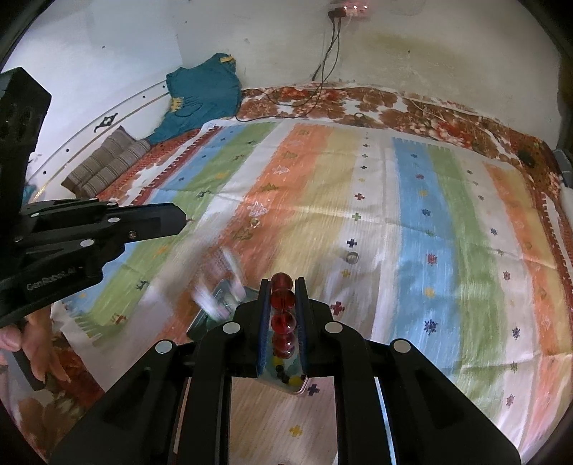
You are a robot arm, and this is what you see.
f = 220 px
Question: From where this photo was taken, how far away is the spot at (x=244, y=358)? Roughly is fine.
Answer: 7 centimetres

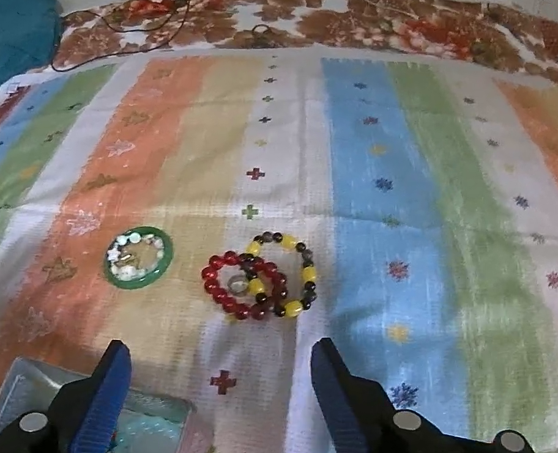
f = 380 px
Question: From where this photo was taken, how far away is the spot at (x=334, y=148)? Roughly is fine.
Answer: 45 centimetres

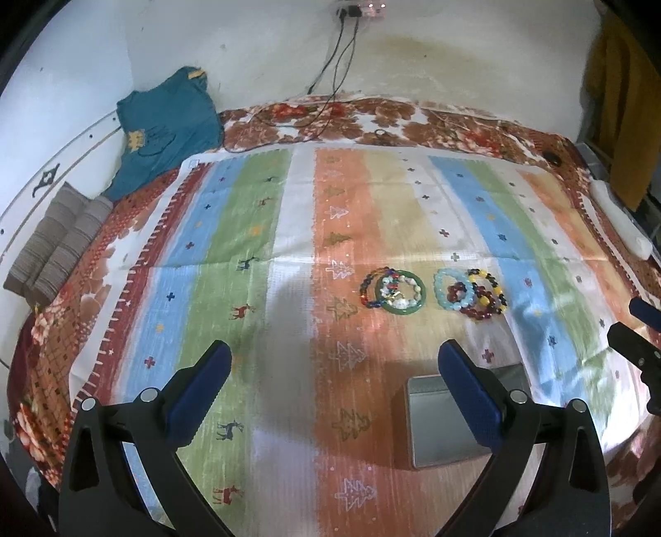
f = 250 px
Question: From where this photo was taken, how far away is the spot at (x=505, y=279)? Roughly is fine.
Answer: 37 centimetres

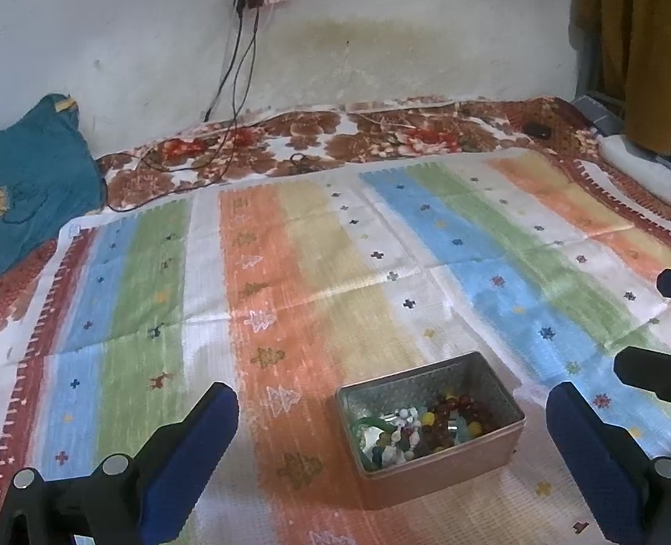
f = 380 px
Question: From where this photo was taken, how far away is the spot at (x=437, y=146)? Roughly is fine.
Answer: 98 centimetres

